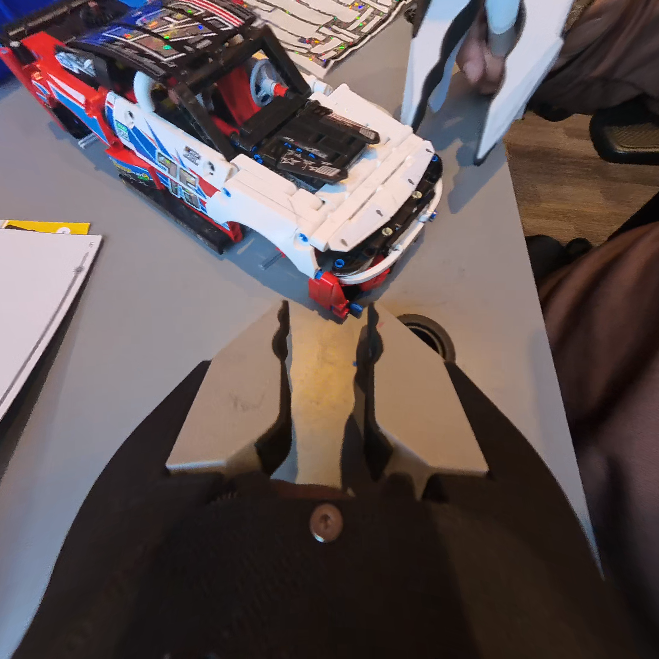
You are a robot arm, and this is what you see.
Question: If you measured from the camera, how much farther would the spot at pixel (651, 559) be than the spot at pixel (268, 587)? Use a full sentence.
Answer: The spot at pixel (651, 559) is more remote from the camera than the spot at pixel (268, 587) by 0.088 m.

Question: Determine whether the spot at pixel (233, 139) or the spot at pixel (500, 470) is closer to the camera. Use a full sentence.
Answer: In the comparison between the spot at pixel (233, 139) and the spot at pixel (500, 470), the closer to the camera is the spot at pixel (500, 470).

Question: Compute the norm of the vector from the spot at pixel (268, 587) to the spot at pixel (651, 559). Use a full sentence.
Answer: The 3D distance between the spot at pixel (268, 587) and the spot at pixel (651, 559) comes to 0.196 m.

